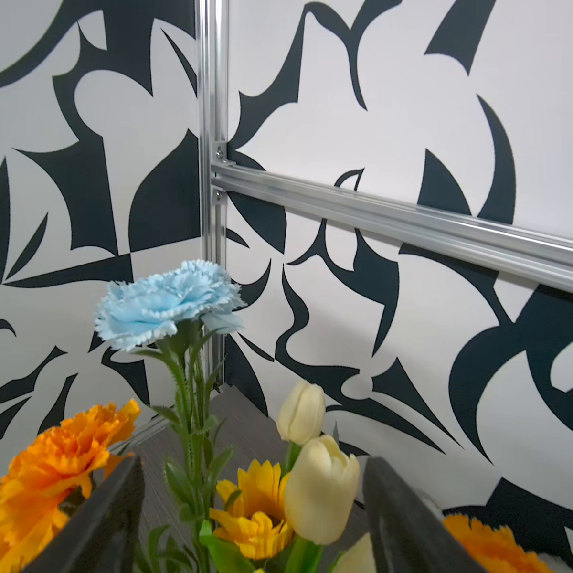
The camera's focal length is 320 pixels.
- Which way would a fan aimed from the orange marigold located at (67, 452) at the sunflower located at (254, 526) push the air, left or right as seen by the camera?
- right
- Counting pixel columns from the left edge, does the orange marigold located at (67, 452) come after the middle column?
- no
